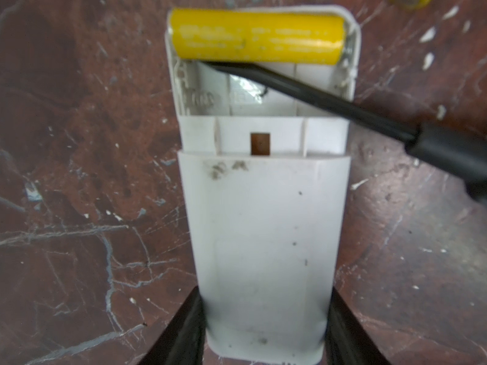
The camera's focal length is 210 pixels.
**fingertips—the yellow battery at x=277, y=39 distance?**
9 centimetres

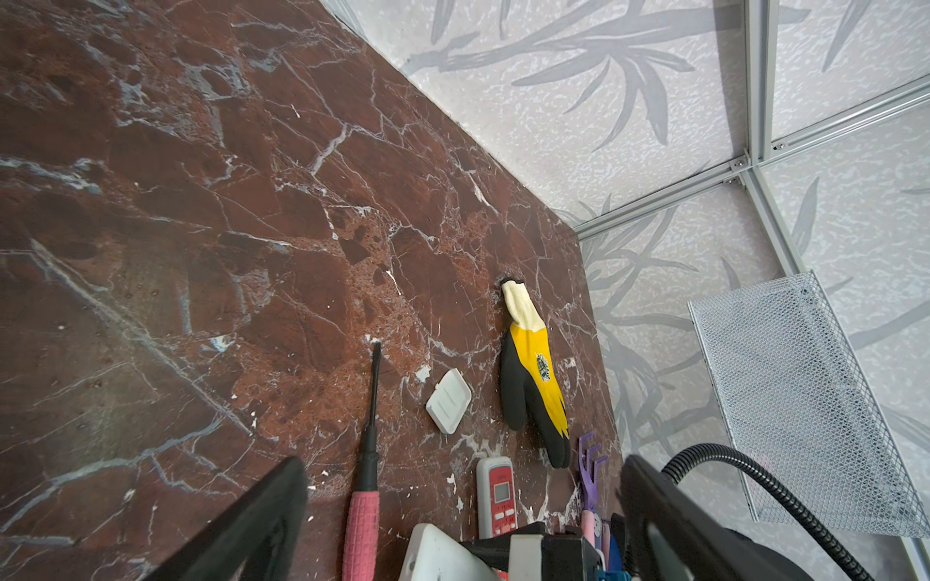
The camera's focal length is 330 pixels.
**fingertips—the screwdriver distance?**
18 centimetres

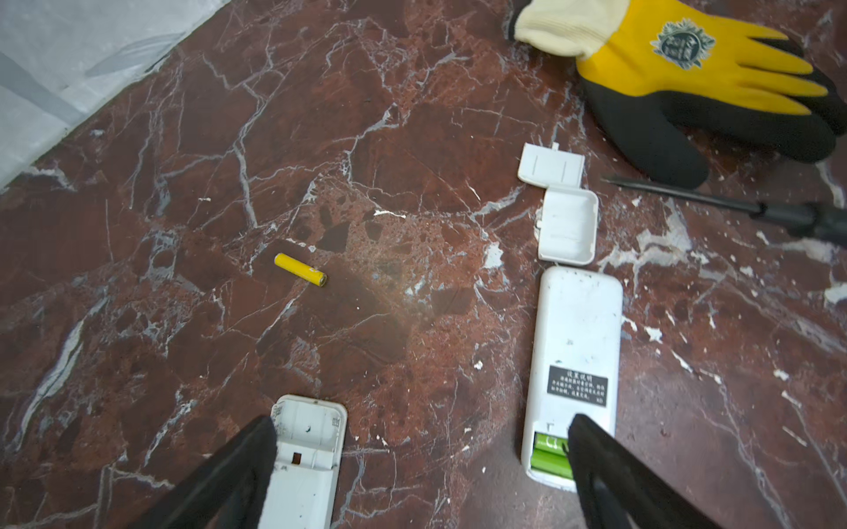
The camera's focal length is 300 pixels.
**fingertips—the yellow-black glove distance?**
29 centimetres

